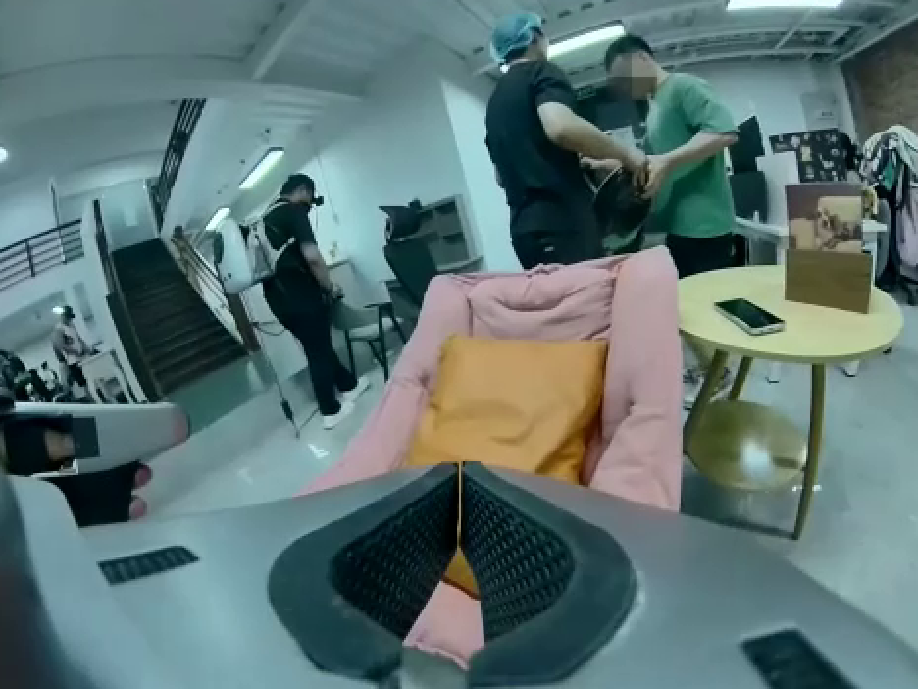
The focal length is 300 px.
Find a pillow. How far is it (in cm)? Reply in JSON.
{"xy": [514, 397], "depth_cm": 54.6}
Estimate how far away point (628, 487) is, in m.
0.340
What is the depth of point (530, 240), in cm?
97.4
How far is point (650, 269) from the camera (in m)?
0.511
